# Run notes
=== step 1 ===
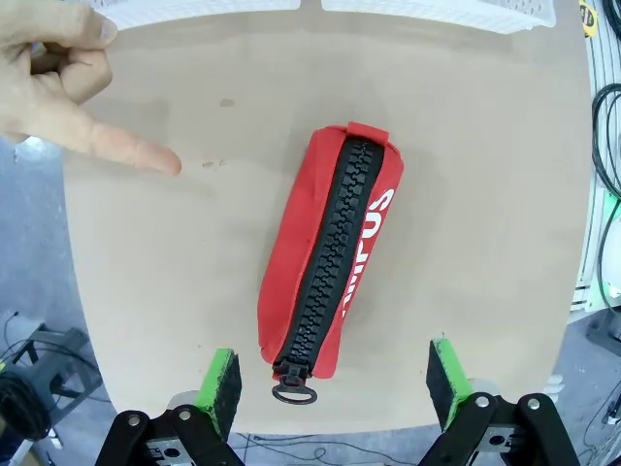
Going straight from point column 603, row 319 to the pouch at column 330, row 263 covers 1911 mm.
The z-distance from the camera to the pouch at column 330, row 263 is 231 mm.
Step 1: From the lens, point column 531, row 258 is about 338 mm away.
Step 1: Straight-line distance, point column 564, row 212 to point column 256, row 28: 379 mm.
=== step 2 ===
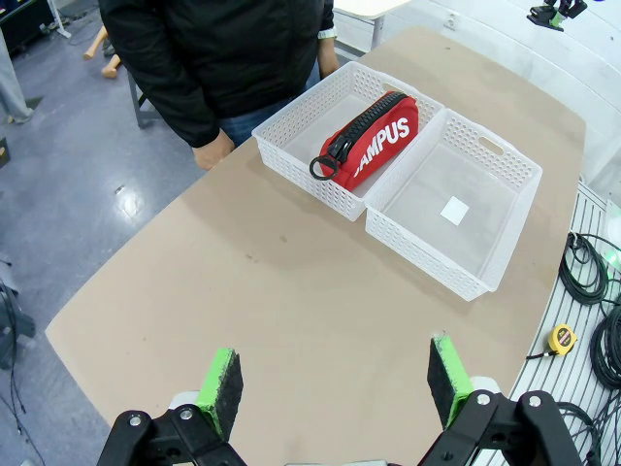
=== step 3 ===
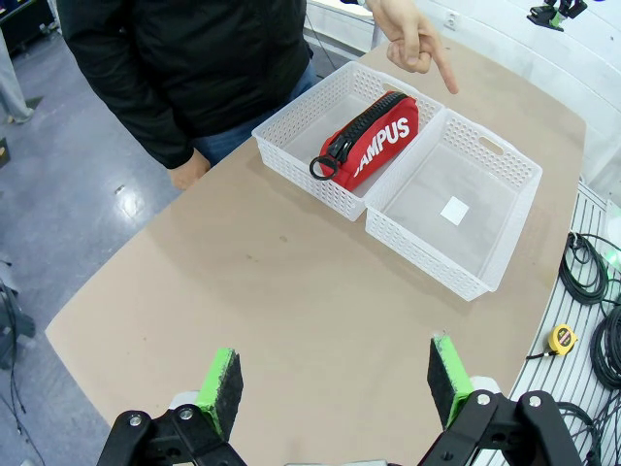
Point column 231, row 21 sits 455 mm from the camera.
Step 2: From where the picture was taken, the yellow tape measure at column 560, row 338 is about 552 mm away.
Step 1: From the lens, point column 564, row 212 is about 326 mm away.
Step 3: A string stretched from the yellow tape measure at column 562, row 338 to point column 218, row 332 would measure 633 mm.
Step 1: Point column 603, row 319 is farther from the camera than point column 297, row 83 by 1031 mm.
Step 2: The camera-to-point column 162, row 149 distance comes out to 1807 mm.
